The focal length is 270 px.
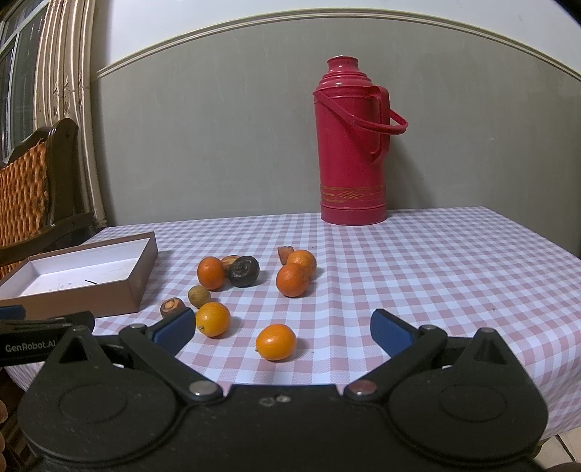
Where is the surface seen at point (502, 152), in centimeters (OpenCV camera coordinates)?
(60.7, -26.1, 53.8)

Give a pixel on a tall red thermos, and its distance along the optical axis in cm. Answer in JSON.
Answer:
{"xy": [352, 145], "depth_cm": 47.7}

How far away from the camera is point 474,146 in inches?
21.72

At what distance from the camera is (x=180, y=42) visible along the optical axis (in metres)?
0.56

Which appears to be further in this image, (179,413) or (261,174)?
(261,174)

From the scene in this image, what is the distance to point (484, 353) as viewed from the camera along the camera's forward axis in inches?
2.69

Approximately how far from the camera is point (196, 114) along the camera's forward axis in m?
0.63

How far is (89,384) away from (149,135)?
788mm

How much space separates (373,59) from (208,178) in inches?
20.86

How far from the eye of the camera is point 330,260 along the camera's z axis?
382 millimetres

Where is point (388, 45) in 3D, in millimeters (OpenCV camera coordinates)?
(264, -505, 506)

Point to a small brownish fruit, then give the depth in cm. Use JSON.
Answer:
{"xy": [199, 296], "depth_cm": 28.2}

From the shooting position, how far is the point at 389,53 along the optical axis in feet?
1.68

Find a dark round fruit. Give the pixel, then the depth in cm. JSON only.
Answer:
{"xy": [244, 271], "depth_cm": 32.8}

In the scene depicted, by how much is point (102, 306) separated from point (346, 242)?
37.9 centimetres

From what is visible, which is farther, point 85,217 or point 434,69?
point 85,217

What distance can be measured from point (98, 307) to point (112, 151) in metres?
0.65

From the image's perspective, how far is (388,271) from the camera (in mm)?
337

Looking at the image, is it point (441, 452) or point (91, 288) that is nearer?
point (441, 452)

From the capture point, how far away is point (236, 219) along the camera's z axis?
0.65 metres
